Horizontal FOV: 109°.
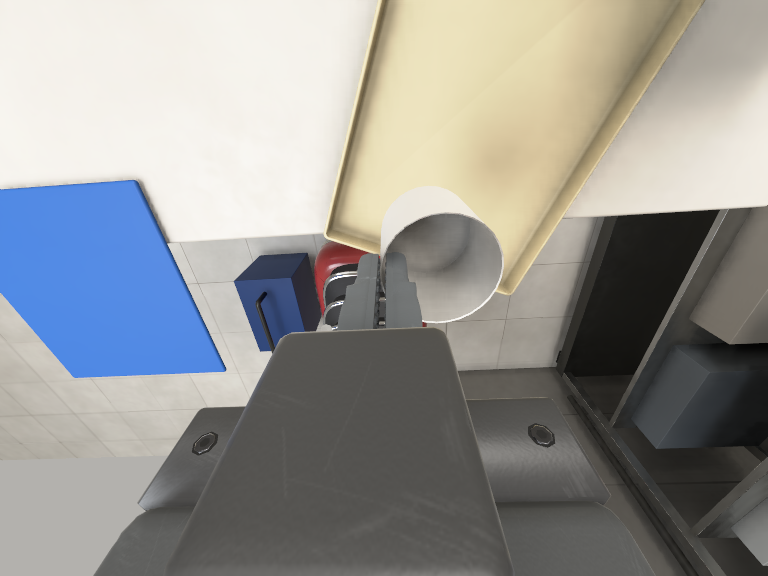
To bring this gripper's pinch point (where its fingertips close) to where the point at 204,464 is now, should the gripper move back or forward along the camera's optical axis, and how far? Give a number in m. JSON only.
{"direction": "back", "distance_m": 0.115}

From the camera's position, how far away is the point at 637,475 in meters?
0.979

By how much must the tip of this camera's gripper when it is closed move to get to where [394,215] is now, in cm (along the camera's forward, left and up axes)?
(0.6, -0.7, 3.2)

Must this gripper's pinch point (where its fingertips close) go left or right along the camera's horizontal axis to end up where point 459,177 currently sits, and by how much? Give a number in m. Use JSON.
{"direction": "right", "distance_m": 0.097}

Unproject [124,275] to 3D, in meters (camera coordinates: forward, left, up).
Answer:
(0.420, 0.393, 0.019)

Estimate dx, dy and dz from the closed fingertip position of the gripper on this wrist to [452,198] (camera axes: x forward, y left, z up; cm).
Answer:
(0.3, -4.3, 4.2)

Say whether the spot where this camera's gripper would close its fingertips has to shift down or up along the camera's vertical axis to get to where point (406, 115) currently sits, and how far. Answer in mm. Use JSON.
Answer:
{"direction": "up", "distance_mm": 186}

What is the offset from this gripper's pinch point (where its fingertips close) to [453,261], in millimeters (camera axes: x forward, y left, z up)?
(57, -57, 8)

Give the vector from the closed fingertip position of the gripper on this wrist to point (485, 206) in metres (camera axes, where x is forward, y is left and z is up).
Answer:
(0.203, -0.136, 0.095)

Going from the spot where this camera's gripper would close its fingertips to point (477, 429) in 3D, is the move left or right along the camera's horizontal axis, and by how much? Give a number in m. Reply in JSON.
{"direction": "right", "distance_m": 0.019}

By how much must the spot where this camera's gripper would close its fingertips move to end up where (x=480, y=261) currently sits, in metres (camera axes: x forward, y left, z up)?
(0.018, -0.065, 0.004)

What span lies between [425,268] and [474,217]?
0.091 m

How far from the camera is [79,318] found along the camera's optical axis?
460mm

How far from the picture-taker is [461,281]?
198mm

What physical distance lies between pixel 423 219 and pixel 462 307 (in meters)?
0.075

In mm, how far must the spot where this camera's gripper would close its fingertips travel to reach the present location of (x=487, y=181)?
261

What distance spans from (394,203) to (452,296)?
7.8 centimetres

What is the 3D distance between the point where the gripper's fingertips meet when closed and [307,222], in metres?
0.256

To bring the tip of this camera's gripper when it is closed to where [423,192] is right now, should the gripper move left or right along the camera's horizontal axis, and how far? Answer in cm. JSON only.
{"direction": "right", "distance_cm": 2.6}

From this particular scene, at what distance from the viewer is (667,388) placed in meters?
0.938
